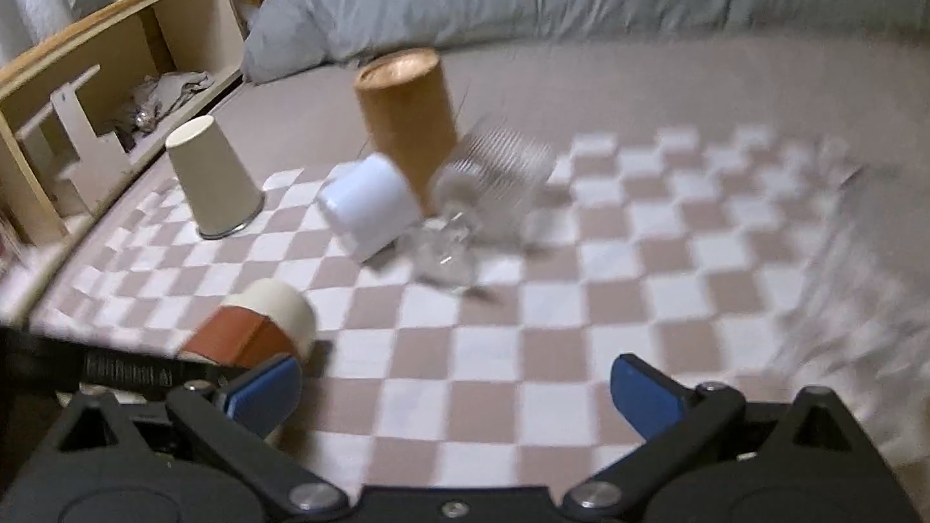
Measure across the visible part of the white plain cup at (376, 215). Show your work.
True size ~ 6.0 cm
Endpoints: (347, 174), (394, 240)
Size in pixels = sqrt((394 - 347)**2 + (240 - 174)**2) = 81 px
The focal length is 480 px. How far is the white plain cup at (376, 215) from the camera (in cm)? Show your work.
Depth = focal length * true size / size in pixels = 480 * 6.0 / 81 = 35.6 cm
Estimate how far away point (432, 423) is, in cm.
24.9
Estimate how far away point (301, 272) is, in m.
0.370
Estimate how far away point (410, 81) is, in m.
0.323
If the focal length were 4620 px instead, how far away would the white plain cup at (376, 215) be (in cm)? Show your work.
Depth = focal length * true size / size in pixels = 4620 * 6.0 / 81 = 342.2 cm
